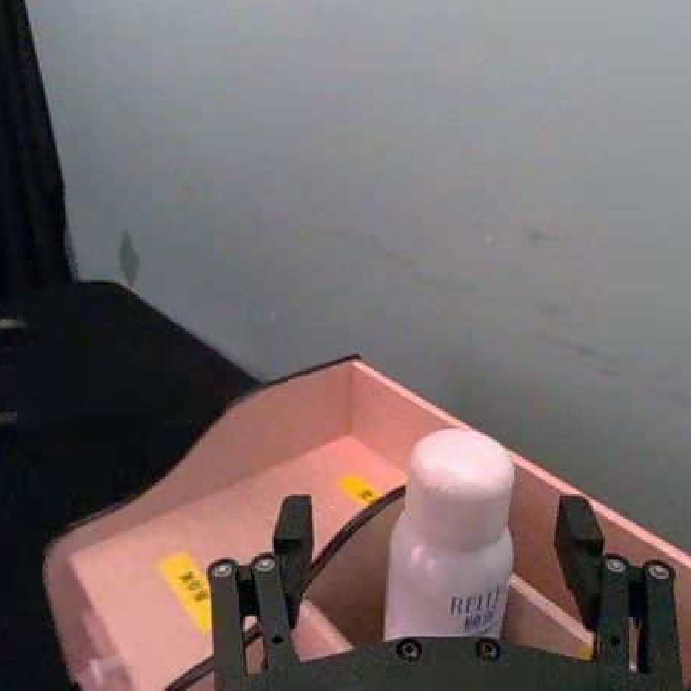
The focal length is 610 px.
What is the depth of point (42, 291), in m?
0.803
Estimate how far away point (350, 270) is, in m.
0.485
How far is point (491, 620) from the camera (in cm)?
21.0
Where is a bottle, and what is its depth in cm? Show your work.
Location: (450, 568)
Edge pixels: (392, 532), (512, 541)
Apparent span = sqrt((512 - 392)**2 + (541 - 532)**2) = 120 px
True span ~ 4.2 cm
Distance = focal length * true span / apparent span = 610 * 4.2 / 120 = 21.4 cm
